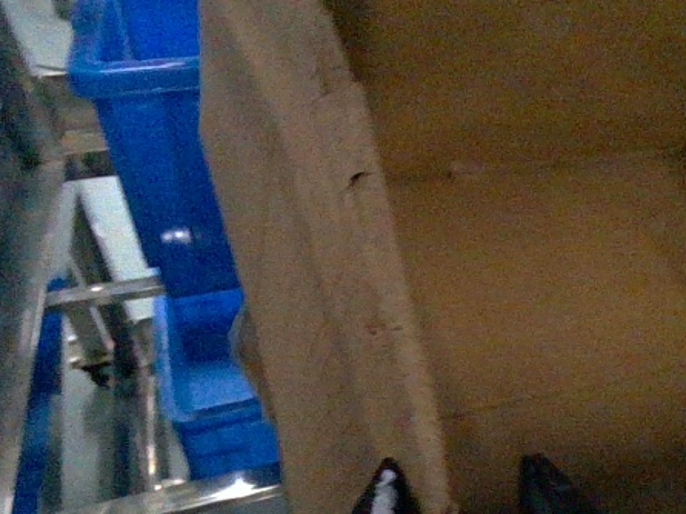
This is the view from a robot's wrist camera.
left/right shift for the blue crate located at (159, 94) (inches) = left 6
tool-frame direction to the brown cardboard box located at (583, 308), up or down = down
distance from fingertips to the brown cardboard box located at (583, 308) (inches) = 9
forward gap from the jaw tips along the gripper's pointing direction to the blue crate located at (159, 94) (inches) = 12
